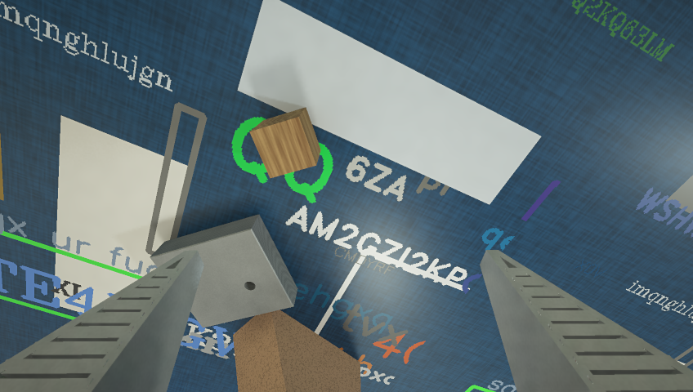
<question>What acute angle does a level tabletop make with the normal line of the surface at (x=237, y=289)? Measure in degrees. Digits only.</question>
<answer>90</answer>
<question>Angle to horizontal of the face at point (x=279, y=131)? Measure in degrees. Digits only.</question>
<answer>0</answer>
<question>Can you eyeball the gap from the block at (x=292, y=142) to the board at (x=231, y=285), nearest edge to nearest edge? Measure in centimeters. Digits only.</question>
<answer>3.6</answer>
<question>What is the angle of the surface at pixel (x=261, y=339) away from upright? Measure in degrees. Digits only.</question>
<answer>29</answer>
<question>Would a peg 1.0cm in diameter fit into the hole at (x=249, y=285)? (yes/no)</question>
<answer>no</answer>
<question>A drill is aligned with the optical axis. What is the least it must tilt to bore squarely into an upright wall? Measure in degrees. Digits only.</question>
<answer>64</answer>
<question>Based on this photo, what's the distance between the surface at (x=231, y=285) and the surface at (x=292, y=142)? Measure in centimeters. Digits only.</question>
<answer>10.2</answer>
